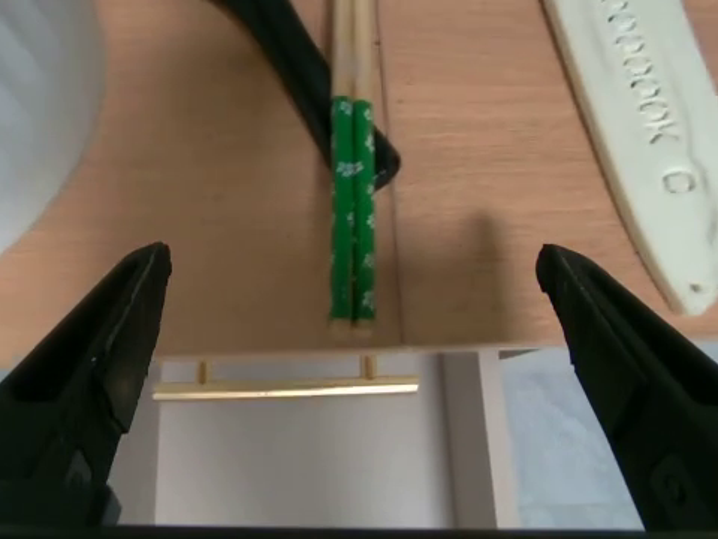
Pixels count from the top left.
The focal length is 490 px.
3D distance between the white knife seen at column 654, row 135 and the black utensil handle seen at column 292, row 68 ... 145 mm
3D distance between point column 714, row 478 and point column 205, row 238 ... 159 mm
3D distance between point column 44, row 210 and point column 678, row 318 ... 231 mm
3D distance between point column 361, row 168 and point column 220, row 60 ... 84 mm
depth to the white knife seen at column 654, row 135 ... 199 mm
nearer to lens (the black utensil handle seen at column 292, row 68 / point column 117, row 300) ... Point column 117, row 300
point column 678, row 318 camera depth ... 188 mm
